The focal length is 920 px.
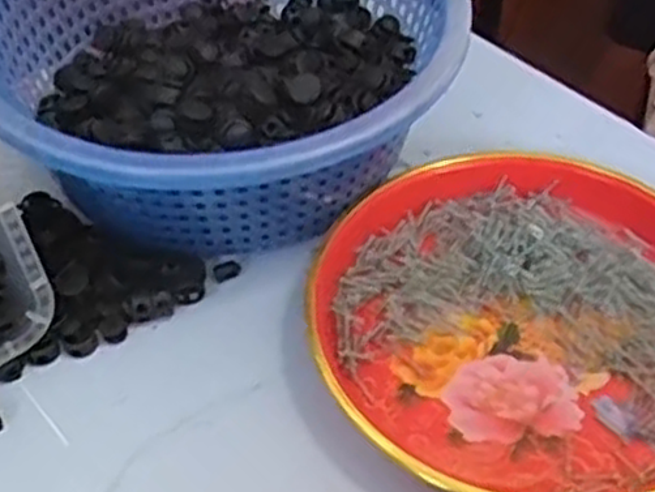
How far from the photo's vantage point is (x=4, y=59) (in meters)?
0.529

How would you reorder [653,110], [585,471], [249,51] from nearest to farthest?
[585,471], [249,51], [653,110]

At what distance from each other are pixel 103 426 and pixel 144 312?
64mm

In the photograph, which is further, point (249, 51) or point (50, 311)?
point (249, 51)

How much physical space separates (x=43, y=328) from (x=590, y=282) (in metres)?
0.282

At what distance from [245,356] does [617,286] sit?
198mm

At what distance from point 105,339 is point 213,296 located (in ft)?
0.202

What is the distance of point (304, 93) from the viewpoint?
0.474 m

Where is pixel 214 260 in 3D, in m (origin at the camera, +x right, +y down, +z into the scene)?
(-0.062, 0.008, 0.505)

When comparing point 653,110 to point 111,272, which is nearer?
point 111,272

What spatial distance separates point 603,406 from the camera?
44.4 centimetres

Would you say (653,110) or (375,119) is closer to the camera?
(375,119)

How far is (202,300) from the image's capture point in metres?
0.498

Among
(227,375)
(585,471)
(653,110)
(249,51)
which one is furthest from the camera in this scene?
(653,110)

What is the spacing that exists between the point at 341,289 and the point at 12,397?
174 millimetres

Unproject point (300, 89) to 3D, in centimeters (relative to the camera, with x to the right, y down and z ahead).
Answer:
(-1.4, -8.2, 47.8)

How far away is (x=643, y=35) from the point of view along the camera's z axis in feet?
5.126

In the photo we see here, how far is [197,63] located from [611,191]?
246mm

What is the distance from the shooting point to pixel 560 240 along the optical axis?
50.2 cm

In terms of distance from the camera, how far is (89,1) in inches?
23.62

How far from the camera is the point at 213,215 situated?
1.532 ft

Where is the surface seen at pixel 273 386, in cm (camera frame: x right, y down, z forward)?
(-2.7, 7.0, 45.7)

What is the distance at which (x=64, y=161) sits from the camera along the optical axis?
16.72 inches
